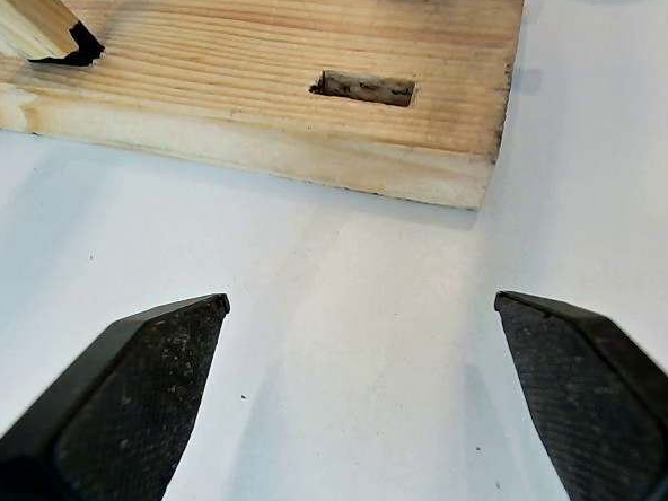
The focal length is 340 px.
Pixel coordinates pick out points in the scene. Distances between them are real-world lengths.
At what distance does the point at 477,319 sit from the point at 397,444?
0.05 m

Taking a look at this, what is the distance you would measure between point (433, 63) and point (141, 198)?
0.14 metres

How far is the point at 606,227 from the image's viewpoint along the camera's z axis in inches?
5.06

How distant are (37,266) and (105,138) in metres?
0.07

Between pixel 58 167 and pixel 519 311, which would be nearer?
pixel 519 311

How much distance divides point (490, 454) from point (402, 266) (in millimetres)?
69

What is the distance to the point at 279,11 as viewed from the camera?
16.5 centimetres

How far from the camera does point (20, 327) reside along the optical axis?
0.14m

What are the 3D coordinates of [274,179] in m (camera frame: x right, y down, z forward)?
(-0.027, -0.032, 0.160)

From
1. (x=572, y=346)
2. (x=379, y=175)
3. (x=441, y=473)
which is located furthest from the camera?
(x=379, y=175)

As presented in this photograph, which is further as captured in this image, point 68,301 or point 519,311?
point 68,301

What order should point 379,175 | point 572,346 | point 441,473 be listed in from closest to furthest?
point 572,346 → point 441,473 → point 379,175

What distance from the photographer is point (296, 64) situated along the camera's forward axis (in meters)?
0.15

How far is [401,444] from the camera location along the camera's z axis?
10.3cm

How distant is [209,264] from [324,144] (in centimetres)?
6.7

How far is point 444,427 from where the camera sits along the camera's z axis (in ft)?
0.34

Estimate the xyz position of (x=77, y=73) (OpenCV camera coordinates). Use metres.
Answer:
(-0.112, -0.076, 0.161)

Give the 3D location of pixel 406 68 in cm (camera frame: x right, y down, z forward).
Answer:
(2.9, -7.1, 13.9)

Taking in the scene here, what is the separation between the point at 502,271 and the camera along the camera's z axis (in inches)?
4.97

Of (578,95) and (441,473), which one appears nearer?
(441,473)

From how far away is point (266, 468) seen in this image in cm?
10.3

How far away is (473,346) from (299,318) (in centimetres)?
6.3

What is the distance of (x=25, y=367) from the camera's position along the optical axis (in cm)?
13.1
